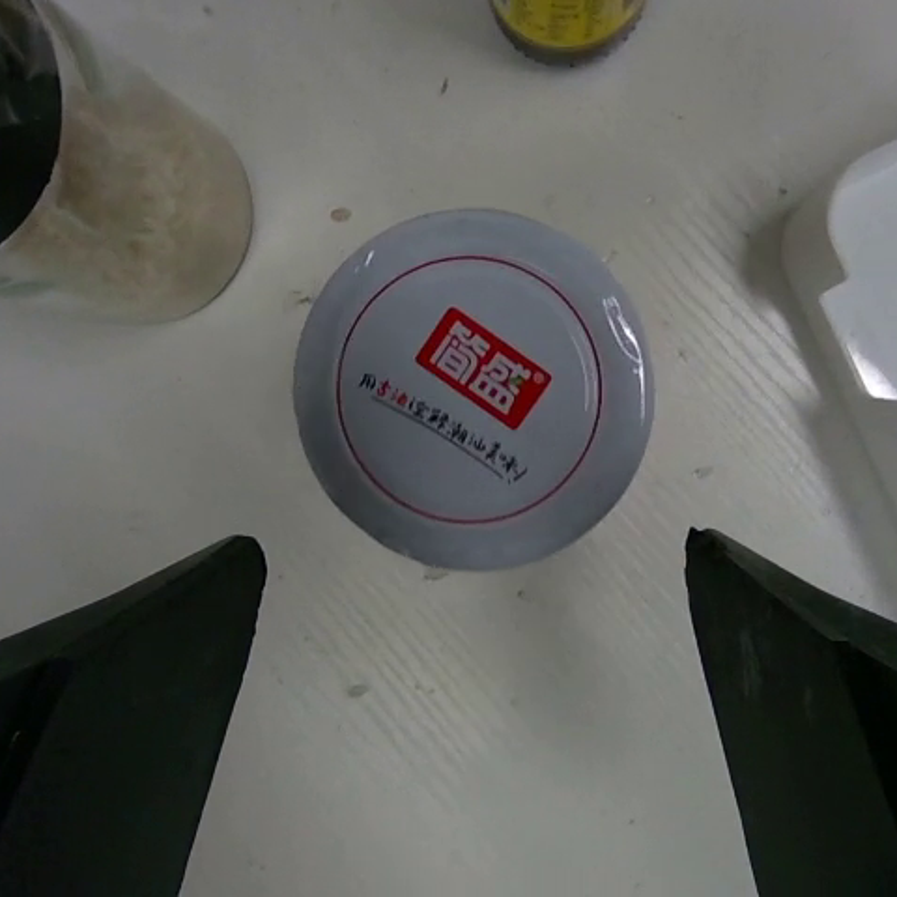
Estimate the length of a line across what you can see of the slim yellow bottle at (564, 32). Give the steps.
Physical span: about 3.3 cm
Edge pixels: (505, 32), (630, 32)
Apparent span = 630 - 505 = 125 px
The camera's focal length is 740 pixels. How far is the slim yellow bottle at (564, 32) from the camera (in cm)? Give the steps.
Distance from the camera = focal length * physical span / apparent span = 740 * 3.3 / 125 = 19.5 cm
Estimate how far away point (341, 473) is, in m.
0.127
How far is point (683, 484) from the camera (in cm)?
21.6
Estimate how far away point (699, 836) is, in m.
0.225
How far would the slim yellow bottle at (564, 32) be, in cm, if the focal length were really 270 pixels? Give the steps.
Distance from the camera = focal length * physical span / apparent span = 270 * 3.3 / 125 = 7.1 cm
